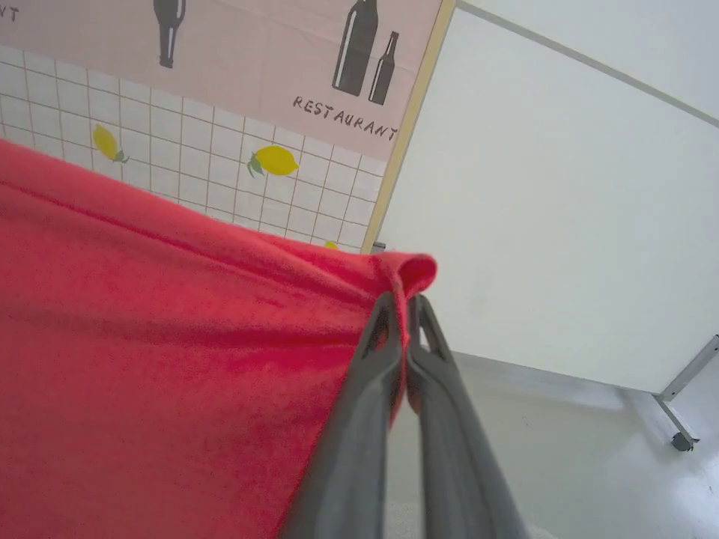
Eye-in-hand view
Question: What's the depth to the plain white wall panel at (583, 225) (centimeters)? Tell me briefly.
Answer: It's 86.7 centimetres away.

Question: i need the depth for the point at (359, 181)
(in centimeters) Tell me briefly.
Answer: Close to 67.1 centimetres.

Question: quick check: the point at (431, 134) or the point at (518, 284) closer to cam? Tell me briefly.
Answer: The nearer one is the point at (431, 134).

